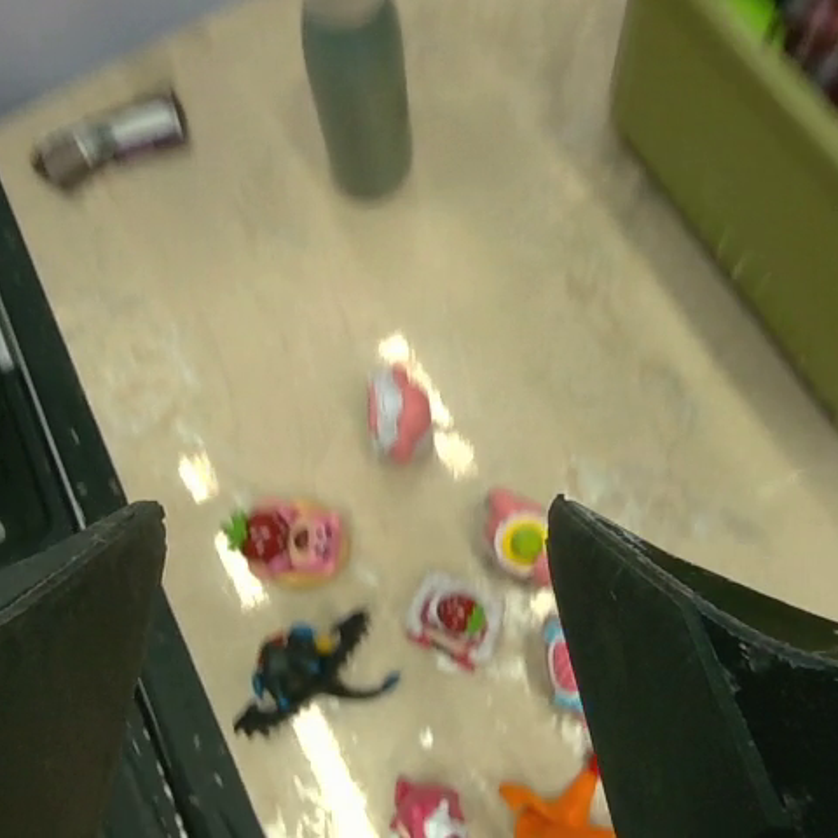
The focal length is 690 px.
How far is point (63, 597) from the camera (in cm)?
9.9
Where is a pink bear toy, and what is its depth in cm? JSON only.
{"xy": [428, 807], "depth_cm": 33.8}
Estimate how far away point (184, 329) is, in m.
0.496
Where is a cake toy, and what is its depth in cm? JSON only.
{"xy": [398, 400], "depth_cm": 39.5}
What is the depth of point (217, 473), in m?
0.459
